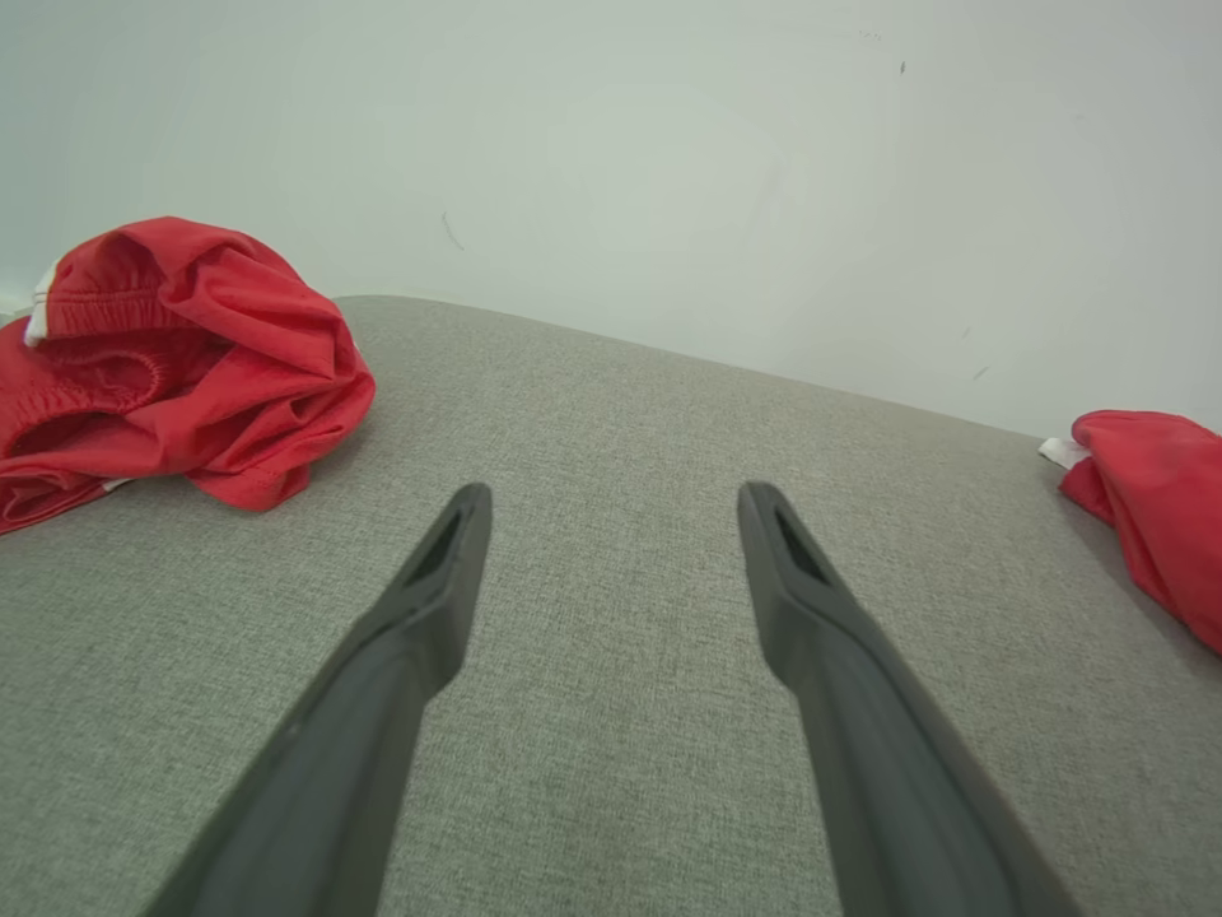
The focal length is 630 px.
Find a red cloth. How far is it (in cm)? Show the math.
Position in the image: (157, 297)
Endpoints: (112, 231), (146, 476)
Size in pixels = √((146 - 112)² + (476 - 231)²) = 247 px
Physical size ≈ 9.1 cm
Depth = focal length × physical size / size in pixels = 630 × 9.1 / 247 = 23.2 cm
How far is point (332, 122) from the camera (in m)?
0.61
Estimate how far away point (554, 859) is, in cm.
17.0
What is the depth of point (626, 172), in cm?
58.6
